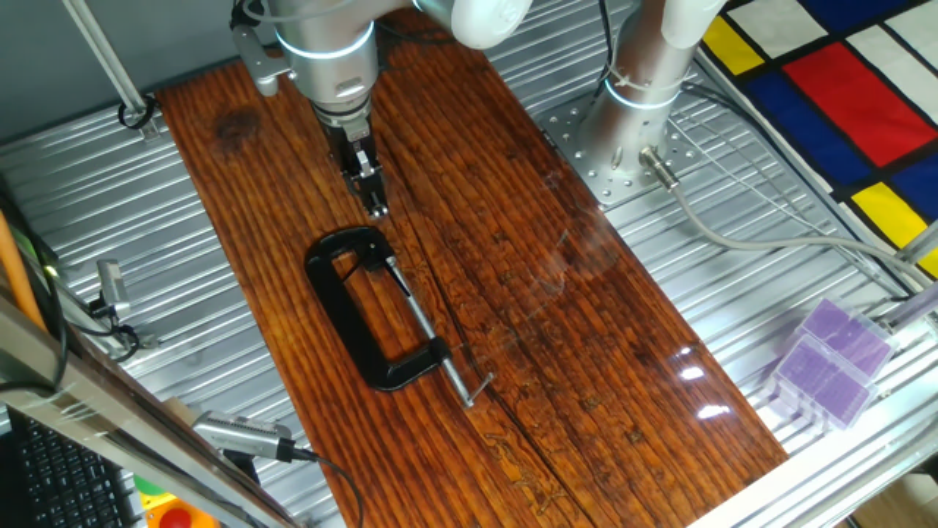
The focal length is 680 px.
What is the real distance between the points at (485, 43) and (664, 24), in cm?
38.8
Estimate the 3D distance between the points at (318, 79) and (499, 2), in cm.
21.2
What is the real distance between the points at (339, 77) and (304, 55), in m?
0.041
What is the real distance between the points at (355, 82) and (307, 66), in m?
0.053
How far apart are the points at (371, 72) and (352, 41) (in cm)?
6.4
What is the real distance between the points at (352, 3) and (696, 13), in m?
0.507
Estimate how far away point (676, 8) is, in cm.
88.9
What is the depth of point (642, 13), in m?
0.953
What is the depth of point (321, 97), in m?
0.738
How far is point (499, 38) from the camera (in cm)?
66.5
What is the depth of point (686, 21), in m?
0.918
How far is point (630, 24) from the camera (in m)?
0.989
